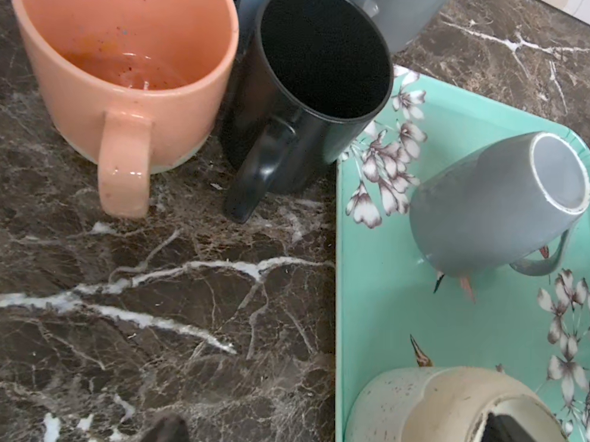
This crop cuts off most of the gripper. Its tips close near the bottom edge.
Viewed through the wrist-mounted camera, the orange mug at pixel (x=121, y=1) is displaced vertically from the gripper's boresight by 8.5 centimetres up.
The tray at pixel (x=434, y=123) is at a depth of 36.2 centimetres.
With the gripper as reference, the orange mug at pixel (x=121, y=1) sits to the left.
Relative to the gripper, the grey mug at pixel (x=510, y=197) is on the right.
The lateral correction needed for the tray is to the right.
